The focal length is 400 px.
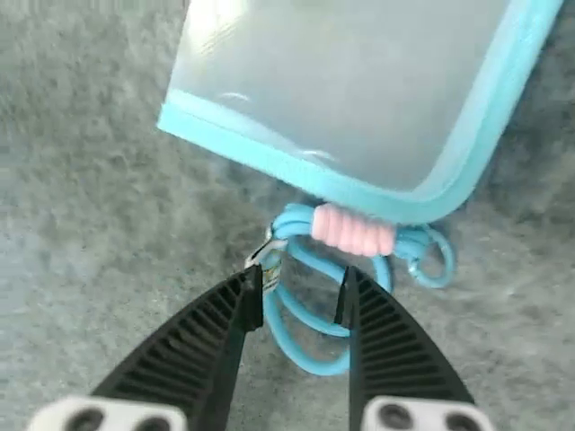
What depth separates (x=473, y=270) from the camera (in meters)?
0.160

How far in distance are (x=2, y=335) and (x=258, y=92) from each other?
0.229 meters

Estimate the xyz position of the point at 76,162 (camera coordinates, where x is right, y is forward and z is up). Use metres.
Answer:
(-0.118, 0.219, 0.029)

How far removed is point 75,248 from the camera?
8.92 inches

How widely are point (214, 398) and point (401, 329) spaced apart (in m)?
0.047

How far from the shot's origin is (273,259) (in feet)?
0.564

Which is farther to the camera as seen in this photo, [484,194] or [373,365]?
[484,194]

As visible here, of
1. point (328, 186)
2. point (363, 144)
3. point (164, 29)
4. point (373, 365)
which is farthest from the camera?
point (164, 29)

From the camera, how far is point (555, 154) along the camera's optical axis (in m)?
0.146

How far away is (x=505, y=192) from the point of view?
15.3 centimetres

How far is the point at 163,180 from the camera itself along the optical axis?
0.663ft

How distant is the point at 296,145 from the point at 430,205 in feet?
0.216

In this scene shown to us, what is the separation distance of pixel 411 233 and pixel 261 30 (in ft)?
0.350

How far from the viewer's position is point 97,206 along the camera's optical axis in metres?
0.218

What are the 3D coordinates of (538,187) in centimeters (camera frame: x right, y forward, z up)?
(8.9, 14.9, 1.1)

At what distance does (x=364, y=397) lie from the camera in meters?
0.081

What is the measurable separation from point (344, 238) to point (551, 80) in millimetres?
92

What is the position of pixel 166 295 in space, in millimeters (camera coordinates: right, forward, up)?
(-67, 210, -41)

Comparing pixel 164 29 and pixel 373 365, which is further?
pixel 164 29

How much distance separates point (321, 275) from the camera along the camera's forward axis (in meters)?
0.181

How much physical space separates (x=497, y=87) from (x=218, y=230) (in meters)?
0.130

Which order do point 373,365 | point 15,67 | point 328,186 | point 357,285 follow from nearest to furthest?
1. point 373,365
2. point 357,285
3. point 328,186
4. point 15,67

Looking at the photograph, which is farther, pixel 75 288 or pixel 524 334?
pixel 75 288
